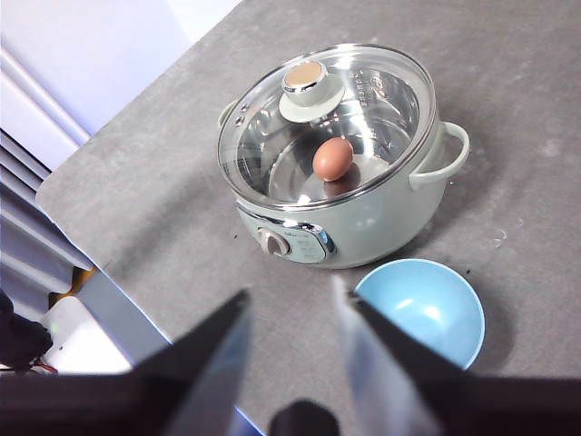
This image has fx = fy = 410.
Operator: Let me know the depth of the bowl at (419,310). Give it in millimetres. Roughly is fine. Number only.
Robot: 415
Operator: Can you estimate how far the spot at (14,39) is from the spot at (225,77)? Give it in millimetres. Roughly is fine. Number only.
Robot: 864
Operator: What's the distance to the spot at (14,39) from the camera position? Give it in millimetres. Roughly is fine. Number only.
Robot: 1237
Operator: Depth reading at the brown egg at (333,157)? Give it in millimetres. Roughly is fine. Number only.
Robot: 471
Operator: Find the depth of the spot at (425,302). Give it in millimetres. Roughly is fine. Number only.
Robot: 415
